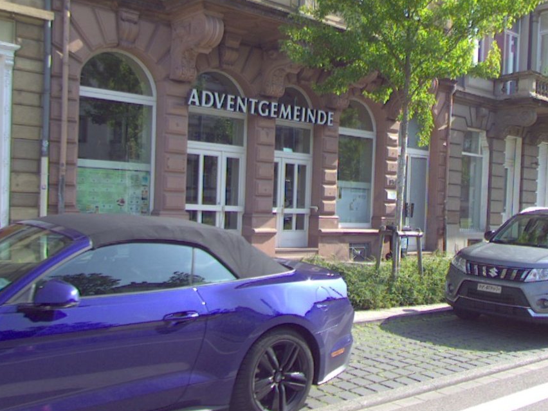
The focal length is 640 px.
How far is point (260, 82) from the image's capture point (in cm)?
1406

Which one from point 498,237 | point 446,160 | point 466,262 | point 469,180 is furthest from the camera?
point 469,180

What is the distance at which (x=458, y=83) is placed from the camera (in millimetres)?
19087

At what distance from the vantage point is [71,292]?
339 centimetres

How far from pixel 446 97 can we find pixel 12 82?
12400mm

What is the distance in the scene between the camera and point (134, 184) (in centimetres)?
1263

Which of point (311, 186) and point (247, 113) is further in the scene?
point (311, 186)

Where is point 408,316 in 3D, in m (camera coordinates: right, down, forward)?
(1.82, 1.45, 8.70)

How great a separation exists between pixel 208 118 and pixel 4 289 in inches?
475

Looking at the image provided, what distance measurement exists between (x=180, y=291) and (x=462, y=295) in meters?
5.44

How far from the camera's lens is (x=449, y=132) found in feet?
61.2

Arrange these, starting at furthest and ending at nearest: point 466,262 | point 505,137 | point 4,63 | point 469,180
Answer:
point 469,180 → point 505,137 → point 4,63 → point 466,262

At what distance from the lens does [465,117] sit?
762 inches

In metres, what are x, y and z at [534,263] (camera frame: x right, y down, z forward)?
(3.19, 0.68, 7.85)

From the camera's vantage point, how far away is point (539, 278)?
25.4 feet

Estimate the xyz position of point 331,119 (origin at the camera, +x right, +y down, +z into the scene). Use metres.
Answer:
(1.40, -2.02, 15.64)

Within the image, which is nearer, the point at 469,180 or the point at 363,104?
the point at 363,104

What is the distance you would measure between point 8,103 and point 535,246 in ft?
27.8

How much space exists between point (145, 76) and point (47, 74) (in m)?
2.47

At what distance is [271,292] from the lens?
4.43 m

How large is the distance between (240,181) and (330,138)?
2.69m

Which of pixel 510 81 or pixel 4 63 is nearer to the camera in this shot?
pixel 4 63

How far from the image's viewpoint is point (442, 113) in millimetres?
18503
